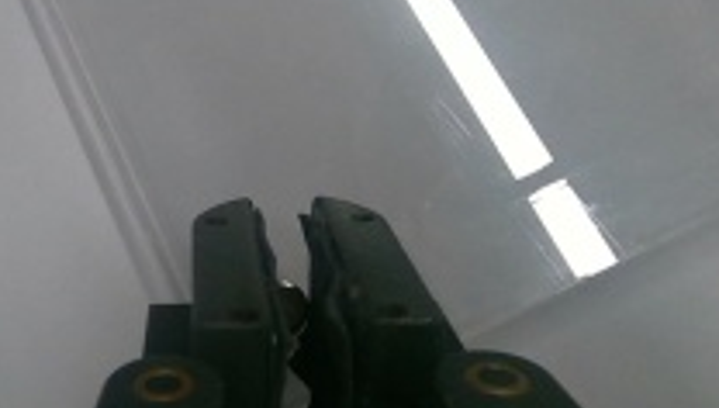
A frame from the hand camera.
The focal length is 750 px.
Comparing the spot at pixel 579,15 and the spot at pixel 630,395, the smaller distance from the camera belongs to the spot at pixel 630,395.
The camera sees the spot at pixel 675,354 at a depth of 5.1 inches.
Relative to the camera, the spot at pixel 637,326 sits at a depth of 5.1 inches.
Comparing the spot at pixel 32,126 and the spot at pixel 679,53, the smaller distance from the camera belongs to the spot at pixel 32,126.
